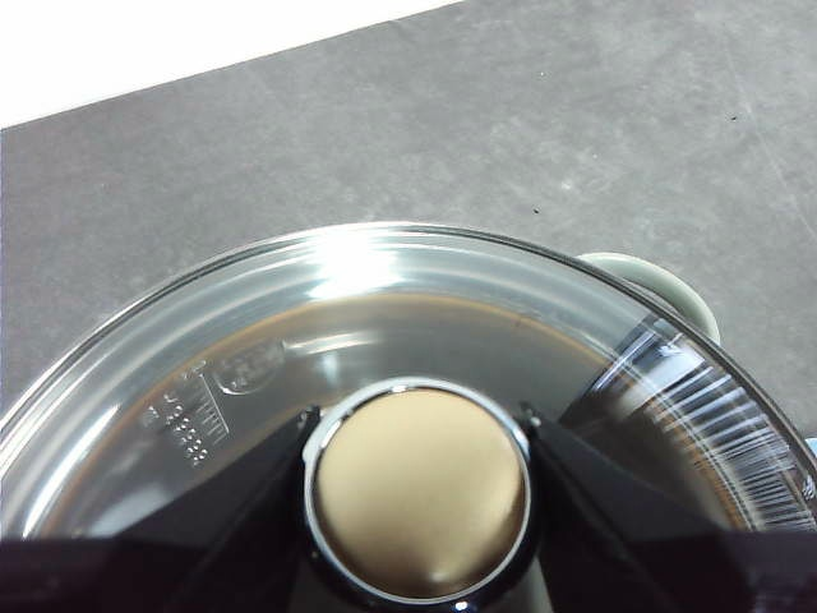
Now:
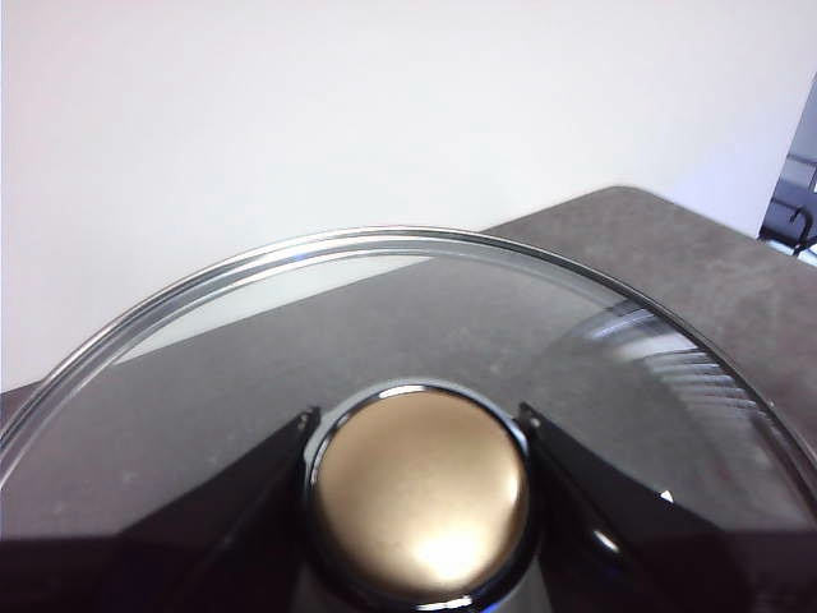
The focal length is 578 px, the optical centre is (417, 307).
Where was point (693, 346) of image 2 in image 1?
moved
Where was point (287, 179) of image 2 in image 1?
out of view
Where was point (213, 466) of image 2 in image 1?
[100, 332]
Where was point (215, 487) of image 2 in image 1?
on the gripper
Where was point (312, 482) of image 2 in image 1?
on the gripper
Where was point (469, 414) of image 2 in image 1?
moved
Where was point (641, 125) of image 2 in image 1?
out of view
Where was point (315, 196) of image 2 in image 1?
out of view
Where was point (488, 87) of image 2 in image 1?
out of view
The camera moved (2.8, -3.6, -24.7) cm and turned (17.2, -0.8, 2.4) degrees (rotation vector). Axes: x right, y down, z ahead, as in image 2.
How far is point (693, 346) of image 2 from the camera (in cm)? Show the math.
Match in image 1: it moved, so can't triangulate
Estimated depth ≈ 17.5 cm
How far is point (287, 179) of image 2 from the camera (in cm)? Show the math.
Match in image 1: out of view, so can't triangulate
Estimated depth ≈ 75.7 cm
